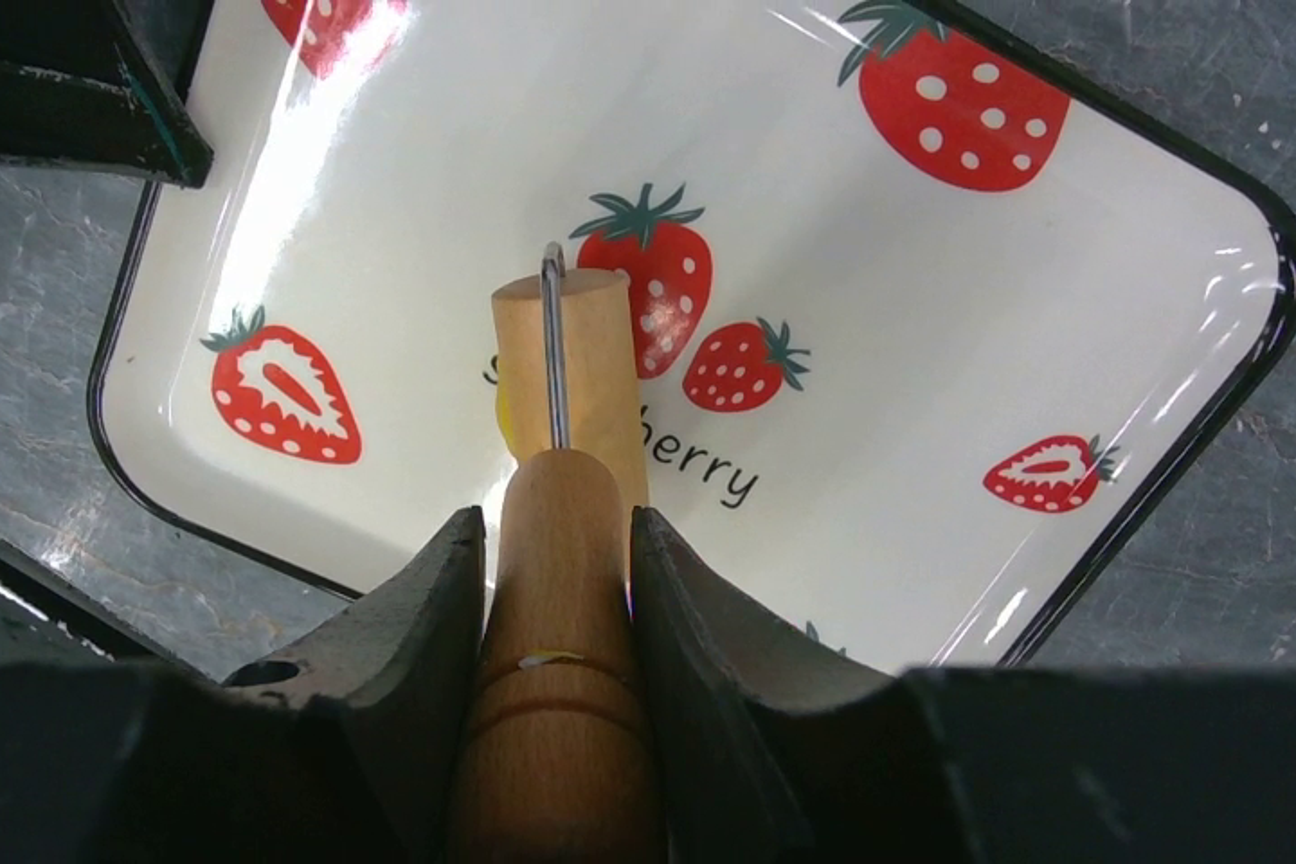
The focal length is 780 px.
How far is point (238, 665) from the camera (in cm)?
32.8
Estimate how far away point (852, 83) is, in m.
0.243
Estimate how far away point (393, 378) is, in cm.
28.0
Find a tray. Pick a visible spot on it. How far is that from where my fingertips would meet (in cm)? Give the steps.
Where the fingertips would meet: at (561, 524), depth ~ 14.9 cm
Tray: at (971, 292), depth ~ 26.3 cm
Ahead = object depth - fingertip depth = 26.3 - 14.9 = 11.4 cm
Right of the fingertips ~ 13.9 cm
Down from the fingertips ~ -6.6 cm
Distance = sqrt(ahead**2 + right**2 + down**2) = sqrt(11.4**2 + 13.9**2 + (-6.6)**2) = 19.2 cm
